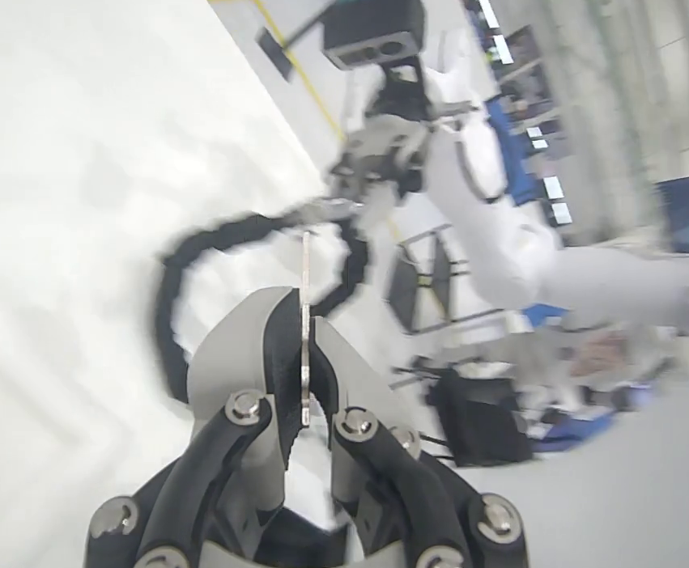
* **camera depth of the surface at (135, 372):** 0.299 meters
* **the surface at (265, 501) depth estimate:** 0.090 meters
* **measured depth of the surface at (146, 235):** 0.356 meters
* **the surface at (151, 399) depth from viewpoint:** 0.303 meters
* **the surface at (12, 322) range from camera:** 0.235 meters
